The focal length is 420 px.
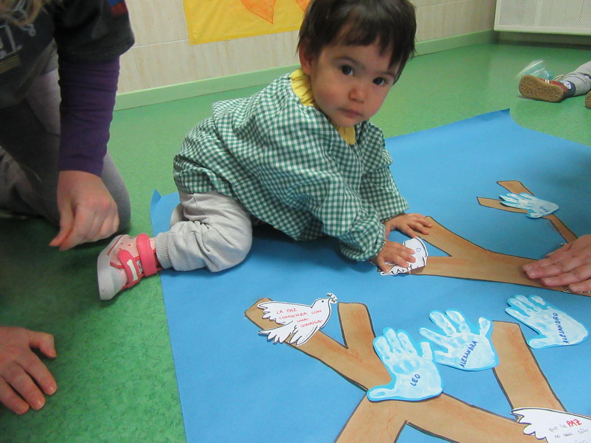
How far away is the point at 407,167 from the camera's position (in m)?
1.02

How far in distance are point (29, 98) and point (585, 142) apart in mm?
1282

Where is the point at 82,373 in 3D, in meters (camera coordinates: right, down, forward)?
(-0.29, 0.20, 0.57)

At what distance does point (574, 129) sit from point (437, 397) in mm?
1050

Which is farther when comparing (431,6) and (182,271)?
(431,6)

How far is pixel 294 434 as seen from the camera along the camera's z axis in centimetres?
46

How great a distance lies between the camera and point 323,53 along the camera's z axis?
631 millimetres

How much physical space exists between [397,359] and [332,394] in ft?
0.32

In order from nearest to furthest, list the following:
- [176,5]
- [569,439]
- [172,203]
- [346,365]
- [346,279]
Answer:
[569,439]
[346,365]
[346,279]
[172,203]
[176,5]

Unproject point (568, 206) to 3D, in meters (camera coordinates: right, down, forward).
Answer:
(0.53, -0.03, 0.82)

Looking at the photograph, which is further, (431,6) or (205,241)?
(431,6)

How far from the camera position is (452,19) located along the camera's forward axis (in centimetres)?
262

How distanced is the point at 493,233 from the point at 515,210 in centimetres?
10

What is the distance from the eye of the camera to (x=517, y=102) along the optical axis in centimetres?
148

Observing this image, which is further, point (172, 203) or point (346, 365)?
point (172, 203)

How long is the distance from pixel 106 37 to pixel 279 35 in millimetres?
1724

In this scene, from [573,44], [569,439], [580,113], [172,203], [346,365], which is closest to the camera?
[569,439]

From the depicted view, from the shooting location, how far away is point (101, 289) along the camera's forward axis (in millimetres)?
674

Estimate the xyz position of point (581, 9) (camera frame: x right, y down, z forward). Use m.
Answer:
(1.46, -1.08, 2.15)

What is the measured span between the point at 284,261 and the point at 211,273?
0.43 feet

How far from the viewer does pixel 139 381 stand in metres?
0.55

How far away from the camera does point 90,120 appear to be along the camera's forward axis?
59cm

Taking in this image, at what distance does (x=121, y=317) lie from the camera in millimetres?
662
